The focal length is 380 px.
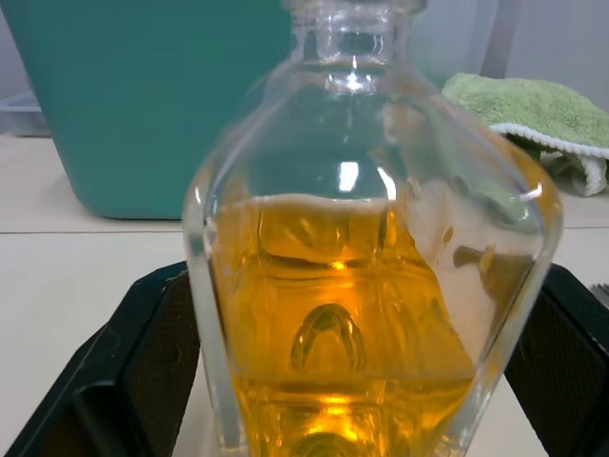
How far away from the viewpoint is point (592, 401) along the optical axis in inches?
2.33

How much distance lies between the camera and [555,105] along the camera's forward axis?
1.084ft

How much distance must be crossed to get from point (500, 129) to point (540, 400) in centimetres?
28.4

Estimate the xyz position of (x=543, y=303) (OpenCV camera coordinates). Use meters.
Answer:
(0.045, 0.014, 0.070)

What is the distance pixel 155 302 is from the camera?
6.7 centimetres

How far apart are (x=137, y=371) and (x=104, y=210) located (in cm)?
24.0

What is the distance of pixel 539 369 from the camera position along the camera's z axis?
0.229 feet

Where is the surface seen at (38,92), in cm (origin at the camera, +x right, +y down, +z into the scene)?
(-16.7, -8.4, 23.3)

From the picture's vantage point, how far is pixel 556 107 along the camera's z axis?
32.9 cm

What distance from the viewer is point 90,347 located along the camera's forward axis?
0.197 feet

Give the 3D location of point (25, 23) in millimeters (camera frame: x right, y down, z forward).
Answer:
(-155, -113, 206)

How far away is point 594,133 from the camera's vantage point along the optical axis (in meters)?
0.32

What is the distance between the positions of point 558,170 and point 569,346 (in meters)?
0.35

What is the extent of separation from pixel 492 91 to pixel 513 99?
2.3 centimetres

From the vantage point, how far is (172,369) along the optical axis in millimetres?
68

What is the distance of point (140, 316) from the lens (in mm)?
64

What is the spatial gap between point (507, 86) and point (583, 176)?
0.353 feet
